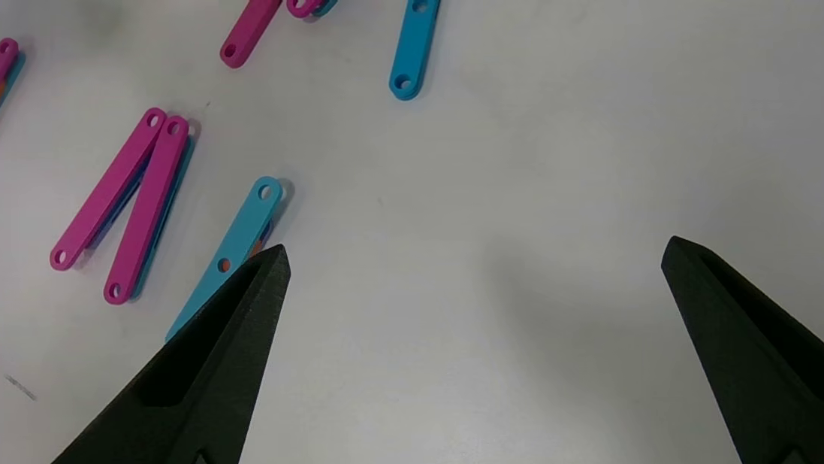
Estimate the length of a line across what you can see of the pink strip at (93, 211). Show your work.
Actual size ≈ 12.9 cm
Edges: (55, 269), (163, 111)
Size in the image = sqrt((163 - 55)^2 + (269 - 111)^2) = 191 px
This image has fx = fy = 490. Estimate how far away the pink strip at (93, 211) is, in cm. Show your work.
Distance = focal length * actual size / size in the image = 490 * 12.9 / 191 = 33.1 cm
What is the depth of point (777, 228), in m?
0.23
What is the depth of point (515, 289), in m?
0.25
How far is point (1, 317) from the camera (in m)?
0.35
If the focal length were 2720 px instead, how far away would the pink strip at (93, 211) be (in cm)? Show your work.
Distance = focal length * actual size / size in the image = 2720 * 12.9 / 191 = 183.7 cm
